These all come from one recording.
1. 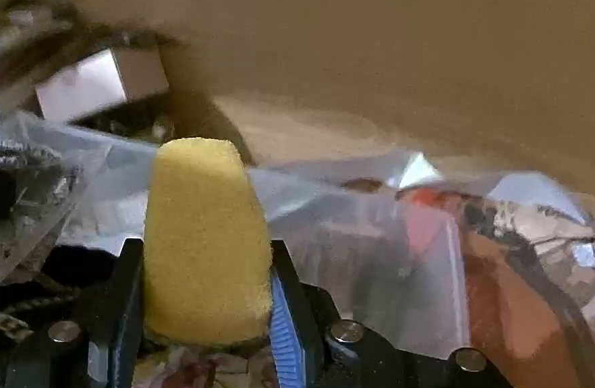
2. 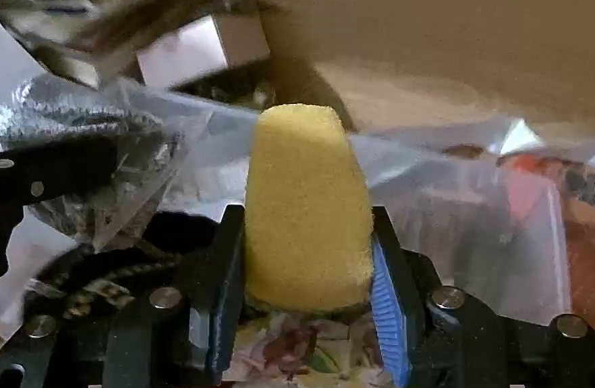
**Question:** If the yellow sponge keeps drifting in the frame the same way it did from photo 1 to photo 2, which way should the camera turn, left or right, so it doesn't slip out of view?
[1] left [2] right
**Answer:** 2

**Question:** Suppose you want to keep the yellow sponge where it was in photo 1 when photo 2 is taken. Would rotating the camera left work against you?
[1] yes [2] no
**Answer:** 1

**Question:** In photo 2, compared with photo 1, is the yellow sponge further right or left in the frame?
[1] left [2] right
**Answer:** 2

